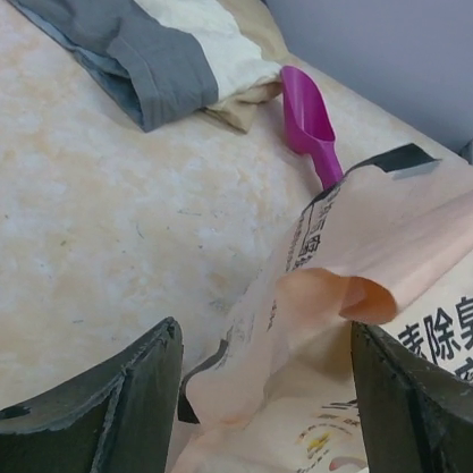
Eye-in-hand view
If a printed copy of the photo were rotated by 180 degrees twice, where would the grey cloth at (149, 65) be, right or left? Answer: left
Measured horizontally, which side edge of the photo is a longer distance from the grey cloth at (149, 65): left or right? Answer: right
